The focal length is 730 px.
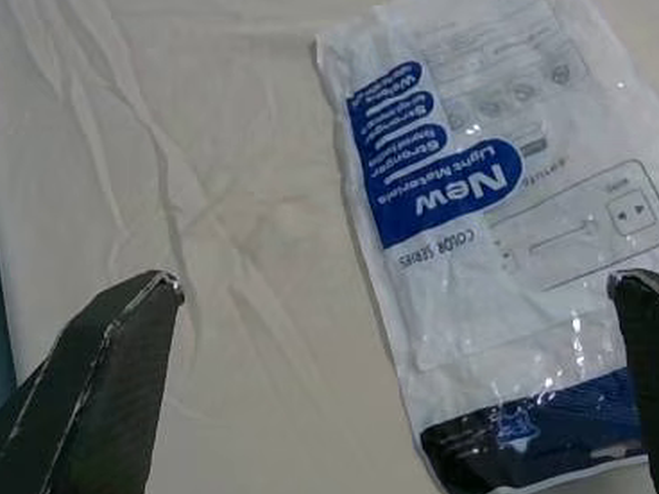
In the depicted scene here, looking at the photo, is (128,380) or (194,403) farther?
(194,403)

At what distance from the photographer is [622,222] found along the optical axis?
380 millimetres

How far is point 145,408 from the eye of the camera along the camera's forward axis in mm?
96

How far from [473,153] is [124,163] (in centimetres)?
26.2

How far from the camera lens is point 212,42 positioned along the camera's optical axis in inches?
22.55

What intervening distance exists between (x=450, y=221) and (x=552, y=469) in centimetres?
14.4

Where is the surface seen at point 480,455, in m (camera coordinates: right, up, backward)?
(0.075, -0.104, -0.364)

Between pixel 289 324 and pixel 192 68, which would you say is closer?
pixel 289 324

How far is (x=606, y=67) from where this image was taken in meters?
0.433

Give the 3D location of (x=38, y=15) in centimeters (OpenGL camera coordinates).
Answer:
(-26.2, 20.9, -65.4)

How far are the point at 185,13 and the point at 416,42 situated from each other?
8.49 inches

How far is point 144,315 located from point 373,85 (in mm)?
410

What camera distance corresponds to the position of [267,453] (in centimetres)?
41.0

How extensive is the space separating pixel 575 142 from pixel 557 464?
178 millimetres

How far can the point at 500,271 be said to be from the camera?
399 mm

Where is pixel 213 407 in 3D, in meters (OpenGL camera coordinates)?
(-0.067, -0.094, -0.432)

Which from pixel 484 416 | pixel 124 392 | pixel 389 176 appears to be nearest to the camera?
pixel 124 392

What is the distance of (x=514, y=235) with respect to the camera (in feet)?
1.319

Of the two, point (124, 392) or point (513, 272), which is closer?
point (124, 392)

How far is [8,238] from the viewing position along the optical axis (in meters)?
0.537

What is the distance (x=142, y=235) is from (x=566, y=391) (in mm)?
296

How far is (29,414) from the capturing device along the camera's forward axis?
0.076 m

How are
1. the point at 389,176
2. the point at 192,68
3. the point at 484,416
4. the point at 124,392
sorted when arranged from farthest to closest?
the point at 192,68, the point at 389,176, the point at 484,416, the point at 124,392
